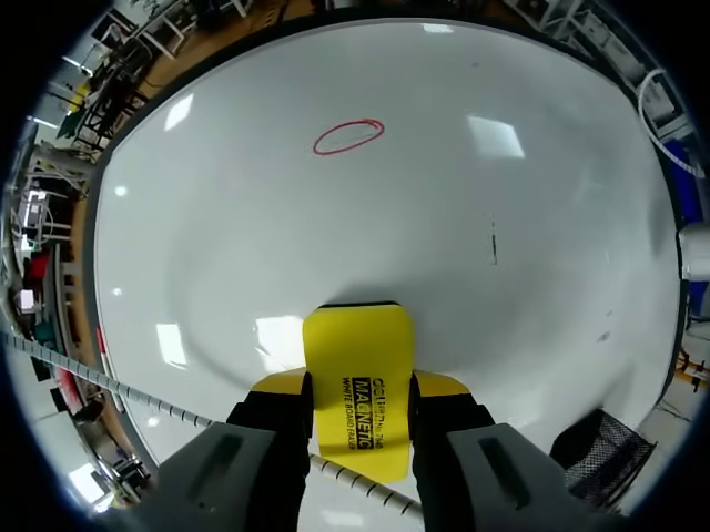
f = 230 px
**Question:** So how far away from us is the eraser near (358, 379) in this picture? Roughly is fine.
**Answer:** 9 centimetres

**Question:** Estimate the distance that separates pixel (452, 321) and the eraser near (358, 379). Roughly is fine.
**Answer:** 6 centimetres

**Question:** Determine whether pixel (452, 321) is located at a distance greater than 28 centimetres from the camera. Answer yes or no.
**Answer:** No

